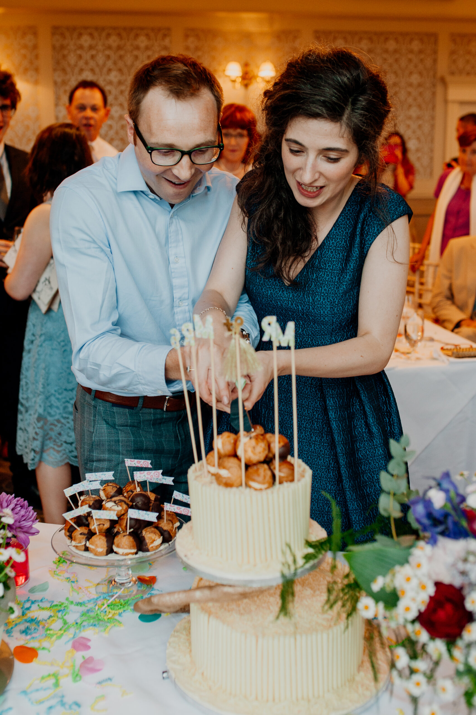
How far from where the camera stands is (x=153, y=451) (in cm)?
171

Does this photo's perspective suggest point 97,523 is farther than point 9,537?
Yes

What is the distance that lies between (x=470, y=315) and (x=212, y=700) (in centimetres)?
354

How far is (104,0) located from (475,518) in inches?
301

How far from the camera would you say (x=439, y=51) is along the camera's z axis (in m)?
7.86

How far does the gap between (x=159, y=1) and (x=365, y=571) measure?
24.8ft

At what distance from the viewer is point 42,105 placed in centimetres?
745

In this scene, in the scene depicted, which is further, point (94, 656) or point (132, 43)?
point (132, 43)

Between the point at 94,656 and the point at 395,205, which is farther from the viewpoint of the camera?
the point at 395,205

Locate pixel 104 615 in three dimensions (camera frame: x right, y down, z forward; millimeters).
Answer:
(-255, 494, 1213)

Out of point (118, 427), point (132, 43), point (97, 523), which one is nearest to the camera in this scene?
point (97, 523)

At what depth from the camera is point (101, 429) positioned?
66.6 inches

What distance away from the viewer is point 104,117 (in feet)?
14.9

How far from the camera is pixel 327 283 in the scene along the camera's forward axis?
1559 millimetres

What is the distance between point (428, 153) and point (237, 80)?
2.65 m

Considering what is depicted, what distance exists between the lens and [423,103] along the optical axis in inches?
315

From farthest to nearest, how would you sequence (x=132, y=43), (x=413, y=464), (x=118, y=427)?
(x=132, y=43)
(x=413, y=464)
(x=118, y=427)

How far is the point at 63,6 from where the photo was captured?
708cm

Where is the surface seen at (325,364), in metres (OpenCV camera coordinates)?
(0.19, 0.02, 1.39)

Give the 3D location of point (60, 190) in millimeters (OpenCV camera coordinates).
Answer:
(-448, -422, 1594)

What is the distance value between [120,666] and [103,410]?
2.44ft

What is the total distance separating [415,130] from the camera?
809 cm

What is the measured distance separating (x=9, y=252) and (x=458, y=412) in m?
2.16
